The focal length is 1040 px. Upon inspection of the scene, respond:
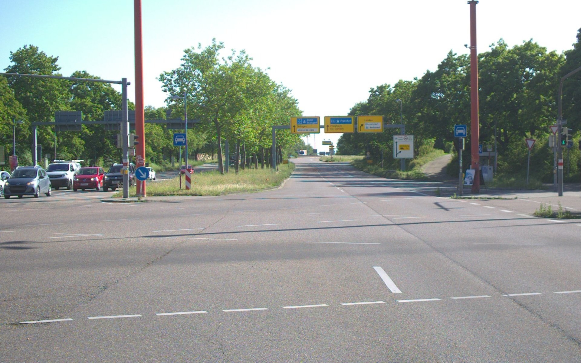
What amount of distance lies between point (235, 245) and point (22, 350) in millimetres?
10821

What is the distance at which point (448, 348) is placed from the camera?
886 cm

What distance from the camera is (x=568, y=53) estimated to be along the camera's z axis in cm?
7278

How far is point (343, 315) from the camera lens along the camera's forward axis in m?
10.9

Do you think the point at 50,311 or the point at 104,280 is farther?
the point at 104,280

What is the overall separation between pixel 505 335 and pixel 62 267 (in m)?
8.12

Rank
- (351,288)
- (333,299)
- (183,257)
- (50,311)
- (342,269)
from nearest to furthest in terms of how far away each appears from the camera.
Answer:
1. (50,311)
2. (333,299)
3. (351,288)
4. (342,269)
5. (183,257)

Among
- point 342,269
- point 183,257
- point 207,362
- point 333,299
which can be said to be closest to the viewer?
point 207,362

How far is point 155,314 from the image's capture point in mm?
10915

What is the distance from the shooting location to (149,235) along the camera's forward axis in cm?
2213

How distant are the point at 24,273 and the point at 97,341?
5.70m

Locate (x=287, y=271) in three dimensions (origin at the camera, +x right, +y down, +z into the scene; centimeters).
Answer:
(-2, 135, 1503)

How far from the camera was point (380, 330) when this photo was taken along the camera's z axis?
985 cm

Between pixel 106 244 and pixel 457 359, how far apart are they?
12.2m

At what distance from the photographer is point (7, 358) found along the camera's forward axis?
850cm

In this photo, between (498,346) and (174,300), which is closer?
(498,346)

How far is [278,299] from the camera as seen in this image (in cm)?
1203

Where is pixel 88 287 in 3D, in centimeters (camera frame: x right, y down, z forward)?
(-249, 135, 1291)

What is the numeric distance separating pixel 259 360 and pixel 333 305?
3271mm

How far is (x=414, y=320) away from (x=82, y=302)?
3.81 meters

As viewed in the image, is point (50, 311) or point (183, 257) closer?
point (50, 311)

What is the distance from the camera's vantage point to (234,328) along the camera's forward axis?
10005 mm

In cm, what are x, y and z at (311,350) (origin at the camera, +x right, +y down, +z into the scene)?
(20, 148, 891)
